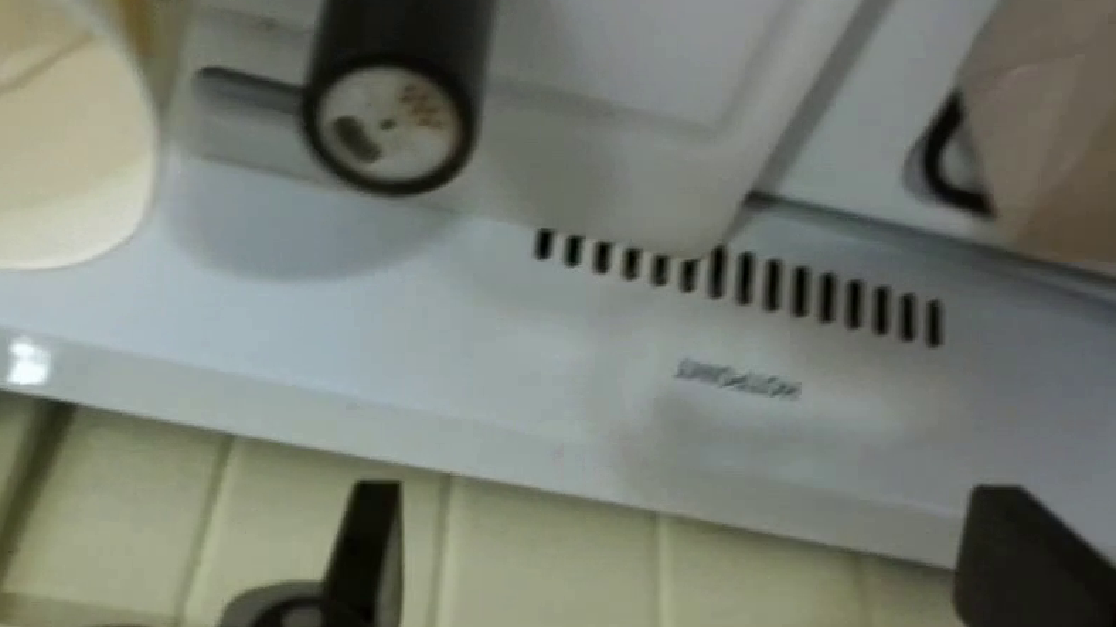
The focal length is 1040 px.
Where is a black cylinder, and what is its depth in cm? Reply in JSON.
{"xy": [394, 92], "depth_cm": 21.1}
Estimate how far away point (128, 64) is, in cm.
18.9
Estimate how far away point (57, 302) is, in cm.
32.7
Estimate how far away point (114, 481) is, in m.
0.364
